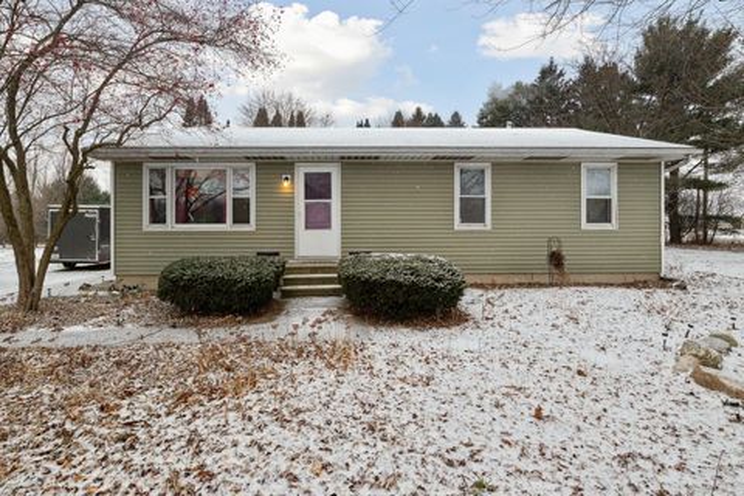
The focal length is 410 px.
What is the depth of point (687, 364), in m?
4.26
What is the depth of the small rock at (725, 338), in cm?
497.1
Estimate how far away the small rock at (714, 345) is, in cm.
479.9
